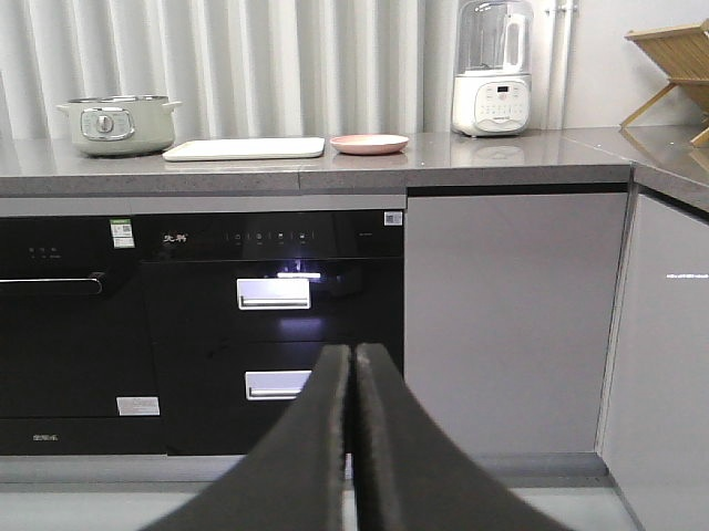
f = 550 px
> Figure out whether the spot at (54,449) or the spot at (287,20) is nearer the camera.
the spot at (54,449)
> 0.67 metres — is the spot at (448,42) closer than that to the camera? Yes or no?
no
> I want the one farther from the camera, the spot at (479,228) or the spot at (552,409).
the spot at (552,409)
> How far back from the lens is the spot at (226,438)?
around 1.33 metres
